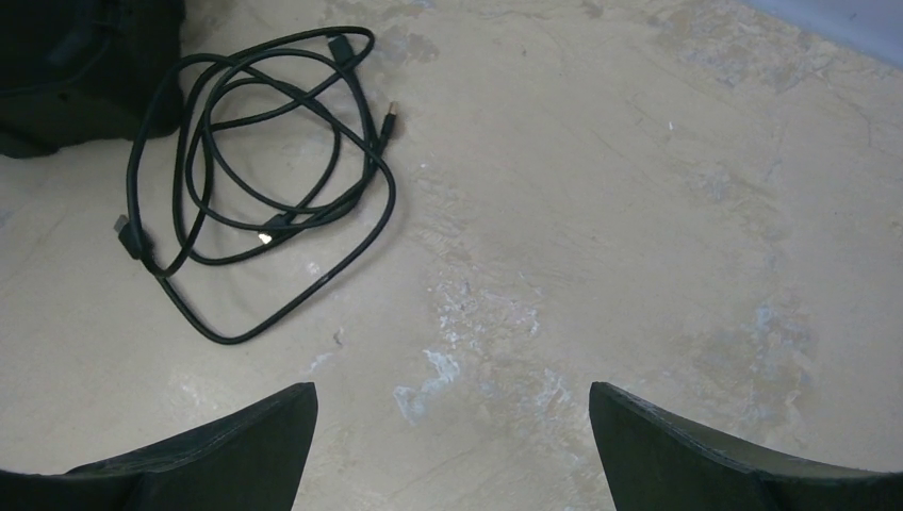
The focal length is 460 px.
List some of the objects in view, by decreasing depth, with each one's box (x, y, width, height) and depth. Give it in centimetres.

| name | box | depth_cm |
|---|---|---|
| black cable | [116, 27, 280, 318] | 43.0 |
| black plastic box | [0, 0, 185, 158] | 33.0 |

